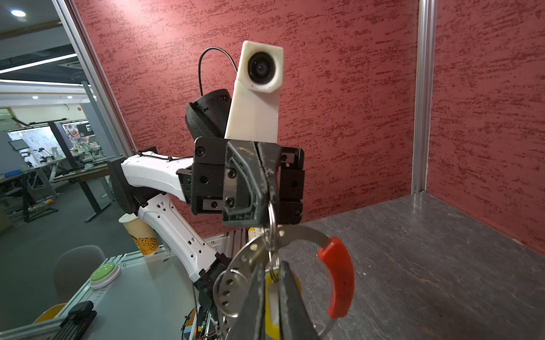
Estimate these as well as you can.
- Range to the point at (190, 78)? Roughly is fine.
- 24in
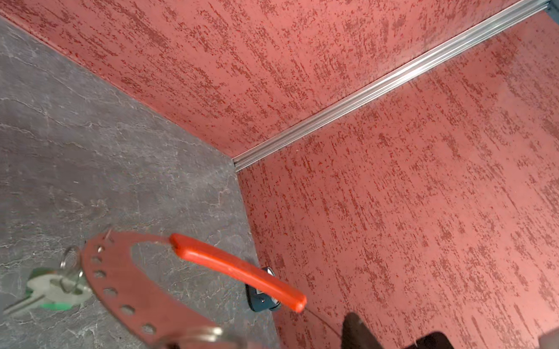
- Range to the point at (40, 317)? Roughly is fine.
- 11in
